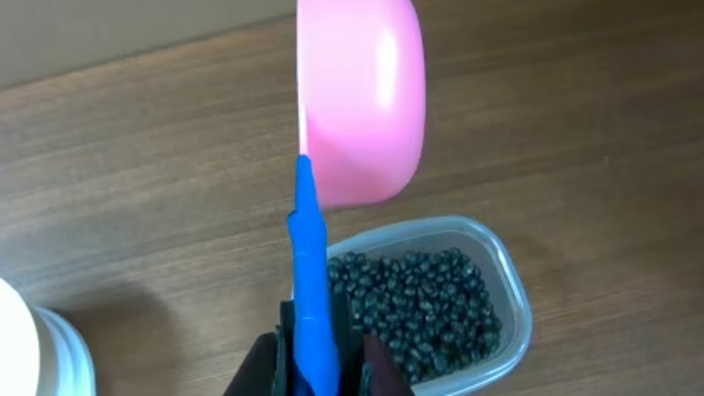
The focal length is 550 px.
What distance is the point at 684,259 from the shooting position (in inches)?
18.41

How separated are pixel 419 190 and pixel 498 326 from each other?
14.1 cm

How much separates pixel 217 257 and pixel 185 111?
0.16 metres

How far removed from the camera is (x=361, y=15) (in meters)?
0.14

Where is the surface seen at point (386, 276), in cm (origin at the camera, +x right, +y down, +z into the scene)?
(2.5, 5.8, 41.9)

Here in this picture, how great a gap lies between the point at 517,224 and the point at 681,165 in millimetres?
162

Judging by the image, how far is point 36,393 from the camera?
345 millimetres

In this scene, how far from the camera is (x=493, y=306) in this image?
16.63 inches

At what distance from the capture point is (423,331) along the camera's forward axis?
408mm

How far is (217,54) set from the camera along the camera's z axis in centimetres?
56.8

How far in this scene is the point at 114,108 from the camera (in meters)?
0.55

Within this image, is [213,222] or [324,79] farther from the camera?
[213,222]

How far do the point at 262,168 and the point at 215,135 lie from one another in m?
0.06

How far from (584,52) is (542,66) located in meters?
0.05

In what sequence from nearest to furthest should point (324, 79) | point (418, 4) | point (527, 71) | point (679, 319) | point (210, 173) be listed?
point (324, 79) < point (679, 319) < point (210, 173) < point (527, 71) < point (418, 4)

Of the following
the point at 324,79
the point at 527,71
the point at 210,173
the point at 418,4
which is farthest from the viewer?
the point at 418,4

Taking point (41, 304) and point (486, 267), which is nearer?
point (486, 267)

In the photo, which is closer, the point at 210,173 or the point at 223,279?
the point at 223,279

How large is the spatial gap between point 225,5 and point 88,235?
0.876 feet

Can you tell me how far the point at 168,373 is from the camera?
443 millimetres

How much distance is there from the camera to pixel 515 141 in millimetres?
516

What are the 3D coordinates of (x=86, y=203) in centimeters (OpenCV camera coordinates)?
(-25.3, 0.6, 50.5)

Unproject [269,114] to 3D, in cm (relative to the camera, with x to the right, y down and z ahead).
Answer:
(-8.3, -8.3, 53.6)
